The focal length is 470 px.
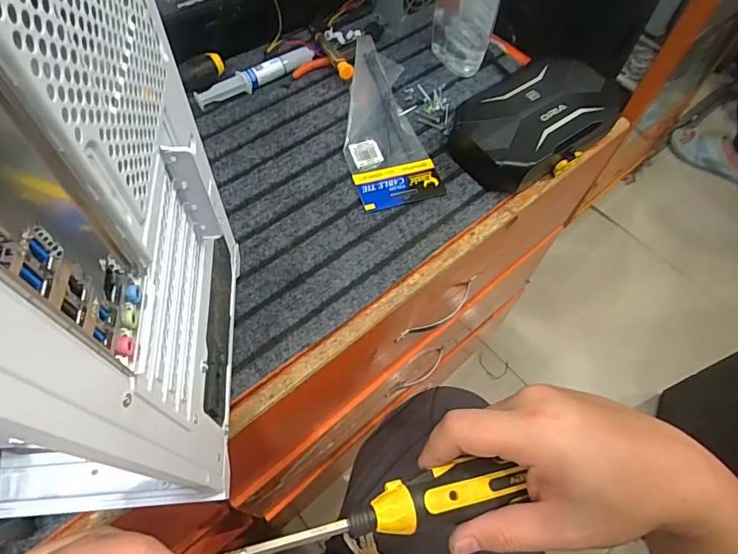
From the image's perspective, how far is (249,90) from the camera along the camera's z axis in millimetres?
557

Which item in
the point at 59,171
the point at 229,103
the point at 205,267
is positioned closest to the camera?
the point at 59,171

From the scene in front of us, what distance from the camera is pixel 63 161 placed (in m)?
0.135

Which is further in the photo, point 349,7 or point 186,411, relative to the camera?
point 349,7

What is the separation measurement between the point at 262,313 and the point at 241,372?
0.056 m

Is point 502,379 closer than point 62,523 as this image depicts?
No

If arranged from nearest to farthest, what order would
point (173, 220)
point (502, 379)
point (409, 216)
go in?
1. point (173, 220)
2. point (409, 216)
3. point (502, 379)

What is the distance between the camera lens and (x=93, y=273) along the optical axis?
157mm

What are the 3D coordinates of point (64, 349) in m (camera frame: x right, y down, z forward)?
(-0.088, 0.021, 0.135)

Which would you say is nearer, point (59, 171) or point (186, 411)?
point (59, 171)

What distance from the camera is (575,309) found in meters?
1.534

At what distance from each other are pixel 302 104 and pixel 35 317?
492 millimetres

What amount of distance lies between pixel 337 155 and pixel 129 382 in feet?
1.291

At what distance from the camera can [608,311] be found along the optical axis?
1.488 meters

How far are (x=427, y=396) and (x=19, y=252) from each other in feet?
1.811

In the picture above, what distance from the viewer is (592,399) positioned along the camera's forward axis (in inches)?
11.07

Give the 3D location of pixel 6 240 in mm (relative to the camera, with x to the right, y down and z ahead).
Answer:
(-87, -9, 112)

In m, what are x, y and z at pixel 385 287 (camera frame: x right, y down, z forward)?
(0.015, 0.010, 0.445)

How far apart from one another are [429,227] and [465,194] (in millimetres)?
60

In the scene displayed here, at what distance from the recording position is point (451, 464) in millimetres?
292

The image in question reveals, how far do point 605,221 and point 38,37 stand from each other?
1529mm

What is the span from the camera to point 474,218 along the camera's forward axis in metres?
0.490

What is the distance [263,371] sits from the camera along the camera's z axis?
1.308ft
